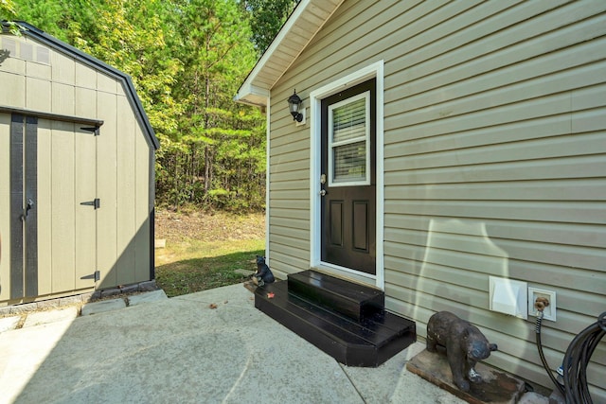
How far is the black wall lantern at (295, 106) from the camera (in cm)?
335.9
